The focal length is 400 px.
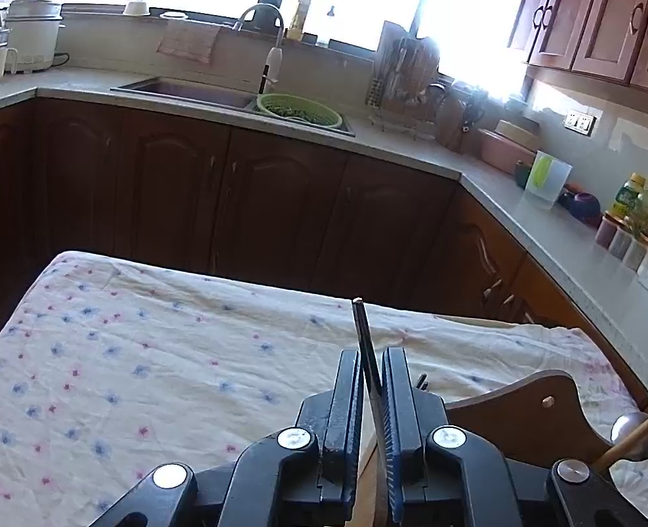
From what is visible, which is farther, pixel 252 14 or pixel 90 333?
pixel 252 14

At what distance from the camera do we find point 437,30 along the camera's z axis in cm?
162.1

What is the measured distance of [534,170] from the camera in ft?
3.46

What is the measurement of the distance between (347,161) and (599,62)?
2.824 feet

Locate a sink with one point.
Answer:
(190,94)

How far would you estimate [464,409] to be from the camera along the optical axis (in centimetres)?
16.9

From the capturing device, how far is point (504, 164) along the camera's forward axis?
4.788 feet

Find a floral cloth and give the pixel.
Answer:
[111, 386]

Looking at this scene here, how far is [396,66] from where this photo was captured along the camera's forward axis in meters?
1.35

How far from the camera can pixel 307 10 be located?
141.7cm

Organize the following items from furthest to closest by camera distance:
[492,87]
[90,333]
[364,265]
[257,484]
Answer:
[492,87] → [364,265] → [90,333] → [257,484]

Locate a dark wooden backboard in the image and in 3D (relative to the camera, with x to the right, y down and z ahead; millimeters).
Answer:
(531,419), at (97, 75, 165)

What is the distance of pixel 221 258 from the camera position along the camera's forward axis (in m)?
1.31

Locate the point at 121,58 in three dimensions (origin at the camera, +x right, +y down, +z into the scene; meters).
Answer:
(-0.894, -0.864, 1.428)

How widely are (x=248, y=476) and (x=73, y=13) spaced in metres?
2.06

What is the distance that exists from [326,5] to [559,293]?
148.7 cm

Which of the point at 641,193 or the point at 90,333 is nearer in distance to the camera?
the point at 90,333

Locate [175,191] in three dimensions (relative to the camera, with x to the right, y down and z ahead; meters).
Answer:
(-0.464, -0.220, 1.188)

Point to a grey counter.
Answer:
(557, 235)

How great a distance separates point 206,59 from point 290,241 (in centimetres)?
86.1

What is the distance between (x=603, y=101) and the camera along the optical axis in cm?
121.3
